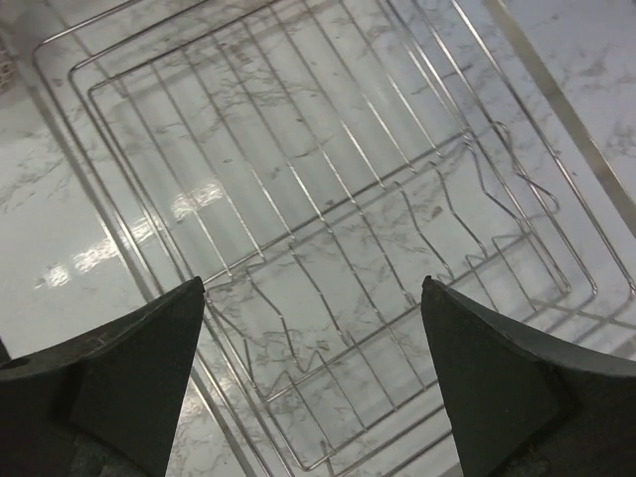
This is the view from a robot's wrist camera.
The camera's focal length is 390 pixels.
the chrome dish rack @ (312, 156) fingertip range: 235 mm
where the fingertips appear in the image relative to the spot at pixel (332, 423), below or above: above
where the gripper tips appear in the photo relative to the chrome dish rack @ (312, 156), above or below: below
